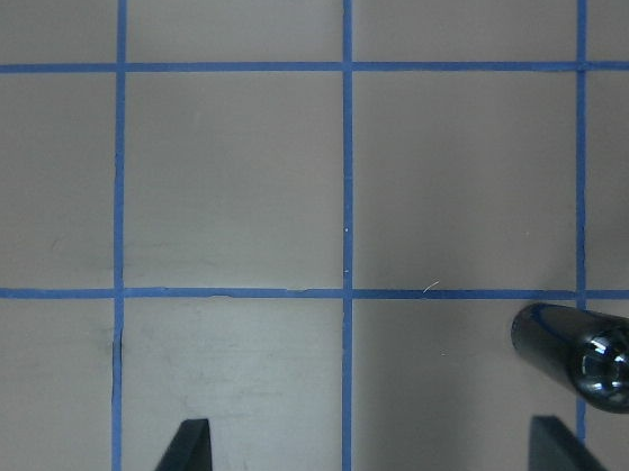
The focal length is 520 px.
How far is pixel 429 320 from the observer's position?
0.54 m

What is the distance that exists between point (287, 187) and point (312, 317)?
0.14 metres

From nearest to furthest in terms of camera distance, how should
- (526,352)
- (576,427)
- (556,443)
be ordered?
1. (556,443)
2. (526,352)
3. (576,427)

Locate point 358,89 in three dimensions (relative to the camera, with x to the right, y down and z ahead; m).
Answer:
(0.046, -0.154, 0.548)

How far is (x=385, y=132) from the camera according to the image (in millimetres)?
545

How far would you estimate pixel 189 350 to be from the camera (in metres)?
0.55

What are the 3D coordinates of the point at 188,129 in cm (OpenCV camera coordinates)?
(-13.3, -11.2, 55.5)

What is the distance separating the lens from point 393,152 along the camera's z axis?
54.4cm

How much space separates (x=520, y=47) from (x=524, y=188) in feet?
0.49

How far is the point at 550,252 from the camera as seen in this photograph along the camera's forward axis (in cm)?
53.4

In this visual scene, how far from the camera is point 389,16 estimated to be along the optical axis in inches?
21.58

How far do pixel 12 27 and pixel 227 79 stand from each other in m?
0.24

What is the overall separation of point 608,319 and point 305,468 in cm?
32.9

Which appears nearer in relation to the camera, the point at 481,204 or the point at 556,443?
the point at 556,443

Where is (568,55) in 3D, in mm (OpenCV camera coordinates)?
(266, -189, 539)

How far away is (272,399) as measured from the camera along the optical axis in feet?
1.78

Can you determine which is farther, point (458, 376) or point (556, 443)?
point (458, 376)

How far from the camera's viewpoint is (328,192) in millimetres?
546

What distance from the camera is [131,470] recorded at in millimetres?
548

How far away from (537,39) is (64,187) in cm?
52.2

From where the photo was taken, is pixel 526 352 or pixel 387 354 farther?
pixel 387 354

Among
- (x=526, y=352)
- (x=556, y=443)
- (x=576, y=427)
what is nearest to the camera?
(x=556, y=443)

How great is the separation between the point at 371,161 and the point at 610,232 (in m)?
0.26
